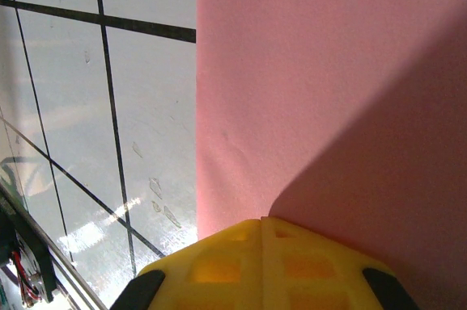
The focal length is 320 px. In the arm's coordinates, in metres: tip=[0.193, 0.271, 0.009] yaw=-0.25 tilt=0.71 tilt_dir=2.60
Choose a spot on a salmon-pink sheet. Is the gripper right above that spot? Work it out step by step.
Salmon-pink sheet: at (355, 41)
Where the gripper would land: (265, 233)
Offset right in the picture ≈ 0.025 m
Offset up in the picture ≈ 0.056 m
Picture right, in the arm's axes = (cos(yaw), sin(yaw)) = (cos(-0.25), sin(-0.25)) = (0.969, -0.247)
Picture up, in the arm's axes = (-sin(yaw), cos(yaw)) = (0.247, 0.969)
Move = offset right × picture right + offset up × picture up = 0.025 × (0.969, -0.247) + 0.056 × (0.247, 0.969) = (0.038, 0.048) m
Target = tip + move = (0.193, 0.271) + (0.038, 0.048) = (0.231, 0.319) m
Length of the move = √(0.038² + 0.048²) = 0.061 m
Lined up (within 0.02 m)? 0.061 ≥ 0.02, so no
